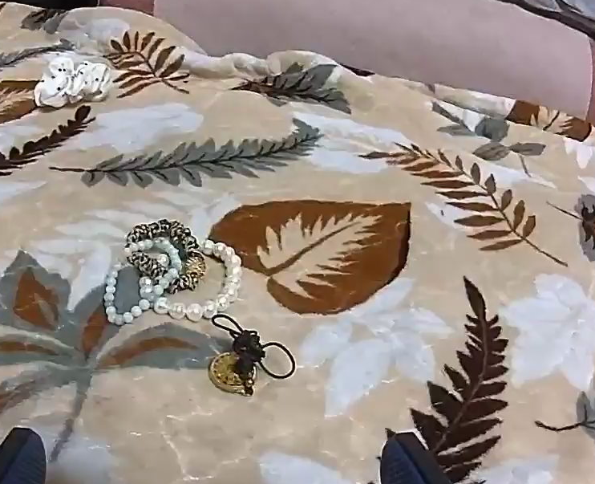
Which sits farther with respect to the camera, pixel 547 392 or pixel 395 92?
pixel 395 92

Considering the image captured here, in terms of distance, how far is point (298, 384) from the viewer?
0.814ft

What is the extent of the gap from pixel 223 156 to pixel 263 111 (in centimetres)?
10.0

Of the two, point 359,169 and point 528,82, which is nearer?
point 359,169

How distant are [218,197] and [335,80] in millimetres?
273

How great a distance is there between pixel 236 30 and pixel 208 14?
43mm

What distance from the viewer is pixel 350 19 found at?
594 millimetres

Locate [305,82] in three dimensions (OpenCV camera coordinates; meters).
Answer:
(0.015, -0.191, 0.570)

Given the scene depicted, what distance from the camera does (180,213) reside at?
0.345 meters

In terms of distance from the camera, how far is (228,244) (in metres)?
0.325

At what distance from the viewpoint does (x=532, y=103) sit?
0.621 m

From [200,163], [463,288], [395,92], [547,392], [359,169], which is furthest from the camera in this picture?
[395,92]

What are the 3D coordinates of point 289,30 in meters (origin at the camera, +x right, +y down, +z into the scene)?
(-0.002, -0.274, 0.600)

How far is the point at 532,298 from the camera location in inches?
13.36

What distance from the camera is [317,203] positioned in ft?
1.260

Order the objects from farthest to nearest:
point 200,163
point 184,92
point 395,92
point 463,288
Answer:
1. point 395,92
2. point 184,92
3. point 200,163
4. point 463,288

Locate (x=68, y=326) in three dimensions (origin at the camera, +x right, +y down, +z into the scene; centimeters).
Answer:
(-12.6, 4.5, 24.8)

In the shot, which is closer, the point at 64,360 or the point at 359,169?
the point at 64,360

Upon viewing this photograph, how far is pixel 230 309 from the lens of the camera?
280 millimetres

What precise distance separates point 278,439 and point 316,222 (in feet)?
0.602

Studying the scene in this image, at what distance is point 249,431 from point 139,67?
0.473 meters

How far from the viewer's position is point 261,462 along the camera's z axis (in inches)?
8.02

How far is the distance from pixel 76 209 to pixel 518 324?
0.322 metres
